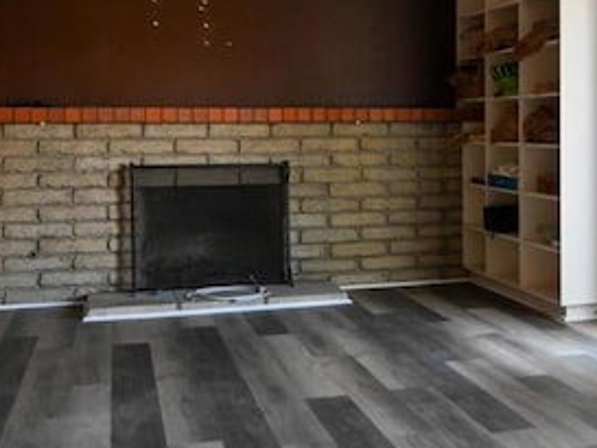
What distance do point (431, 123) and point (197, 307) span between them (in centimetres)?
205

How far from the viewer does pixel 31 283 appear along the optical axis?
5984mm

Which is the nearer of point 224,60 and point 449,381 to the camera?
point 449,381

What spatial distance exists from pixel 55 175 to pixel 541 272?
3.00 metres

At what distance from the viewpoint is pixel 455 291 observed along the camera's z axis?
6078 mm

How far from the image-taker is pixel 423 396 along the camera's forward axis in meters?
3.73

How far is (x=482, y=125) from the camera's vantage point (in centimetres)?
616

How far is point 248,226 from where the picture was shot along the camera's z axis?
20.0ft

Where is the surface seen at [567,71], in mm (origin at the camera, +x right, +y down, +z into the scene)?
(1441, -820, 4865)

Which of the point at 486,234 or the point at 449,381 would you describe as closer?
the point at 449,381

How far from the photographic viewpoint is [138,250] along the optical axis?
19.8 ft

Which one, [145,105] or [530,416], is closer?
[530,416]

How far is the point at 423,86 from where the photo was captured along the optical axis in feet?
21.1

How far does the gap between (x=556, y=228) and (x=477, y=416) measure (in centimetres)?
221

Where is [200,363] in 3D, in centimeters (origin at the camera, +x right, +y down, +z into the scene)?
(-43, 63, 439)

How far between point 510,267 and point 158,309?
2.21m

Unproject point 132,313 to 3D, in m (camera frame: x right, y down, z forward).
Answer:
(-0.92, 0.50, 5.52)

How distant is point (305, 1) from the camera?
6.21m

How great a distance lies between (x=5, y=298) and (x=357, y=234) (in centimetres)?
220

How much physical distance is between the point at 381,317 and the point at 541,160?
1.32 meters

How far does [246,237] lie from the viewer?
6.11 meters
